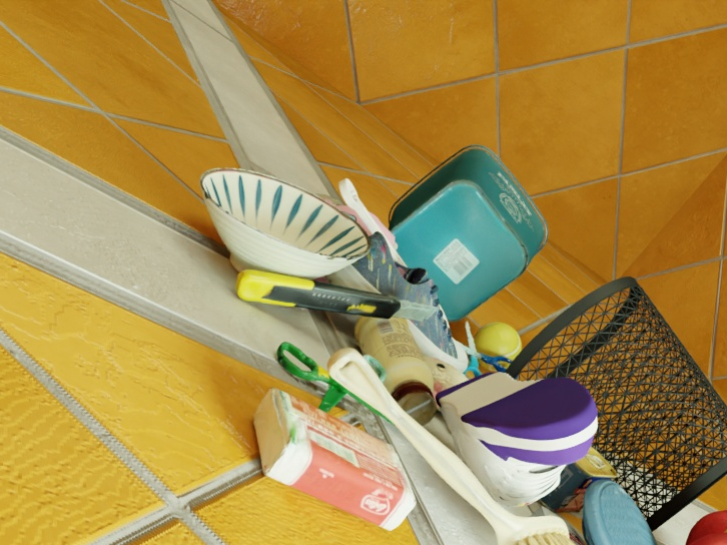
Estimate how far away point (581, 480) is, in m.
0.938
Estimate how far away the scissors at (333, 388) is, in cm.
79.6
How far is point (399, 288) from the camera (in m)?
0.973
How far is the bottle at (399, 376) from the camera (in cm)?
88.7
